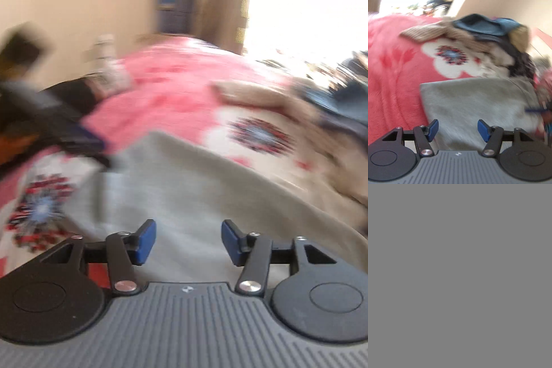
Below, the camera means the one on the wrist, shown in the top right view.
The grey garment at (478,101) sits 24.4 cm from the camera.
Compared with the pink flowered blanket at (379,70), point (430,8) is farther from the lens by 135.7 cm.
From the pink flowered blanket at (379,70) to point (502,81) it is 34.7 cm.
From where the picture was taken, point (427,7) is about 157.6 cm away.
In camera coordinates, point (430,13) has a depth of 152.1 cm.
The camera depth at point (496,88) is 29.5 cm.
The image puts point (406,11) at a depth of 111.2 cm.
